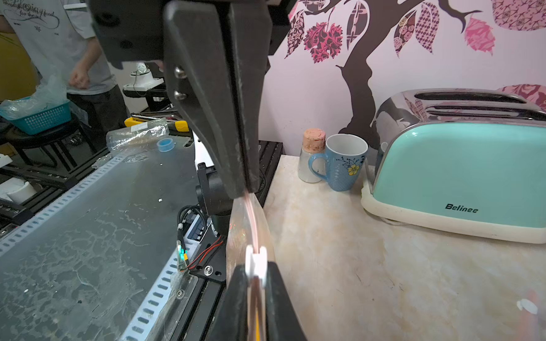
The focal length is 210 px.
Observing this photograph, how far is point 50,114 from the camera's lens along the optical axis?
0.964 m

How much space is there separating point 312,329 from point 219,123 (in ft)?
1.021

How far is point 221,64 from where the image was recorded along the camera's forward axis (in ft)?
0.270

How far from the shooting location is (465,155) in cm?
32.6

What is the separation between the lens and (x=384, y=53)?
46.4cm

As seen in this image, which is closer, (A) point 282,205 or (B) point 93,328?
(B) point 93,328

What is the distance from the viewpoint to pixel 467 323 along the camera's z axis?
0.306 m

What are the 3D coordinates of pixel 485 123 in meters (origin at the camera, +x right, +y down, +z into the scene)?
(0.296, -0.062, 0.312)

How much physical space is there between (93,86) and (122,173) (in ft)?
2.849

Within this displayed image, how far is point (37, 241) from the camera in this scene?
15.43 inches

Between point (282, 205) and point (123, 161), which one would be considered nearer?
point (282, 205)

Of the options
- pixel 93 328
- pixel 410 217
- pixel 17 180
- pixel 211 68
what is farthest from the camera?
pixel 17 180

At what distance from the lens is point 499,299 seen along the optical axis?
32.7cm

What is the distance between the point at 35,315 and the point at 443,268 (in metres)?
0.633

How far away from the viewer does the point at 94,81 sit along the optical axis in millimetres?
1035

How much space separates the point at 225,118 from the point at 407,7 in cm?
51.0

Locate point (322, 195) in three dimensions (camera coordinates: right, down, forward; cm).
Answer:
(11.0, 5.0, 48.5)

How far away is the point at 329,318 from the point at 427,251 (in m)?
0.207

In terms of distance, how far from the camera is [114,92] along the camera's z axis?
114.6cm

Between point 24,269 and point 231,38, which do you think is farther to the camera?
point 24,269

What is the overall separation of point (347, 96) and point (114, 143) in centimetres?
68.9

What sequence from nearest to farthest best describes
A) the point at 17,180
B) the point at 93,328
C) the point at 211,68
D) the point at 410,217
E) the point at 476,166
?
1. the point at 211,68
2. the point at 93,328
3. the point at 476,166
4. the point at 410,217
5. the point at 17,180

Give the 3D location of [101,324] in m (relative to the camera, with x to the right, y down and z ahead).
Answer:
(-0.248, 0.207, 0.292)
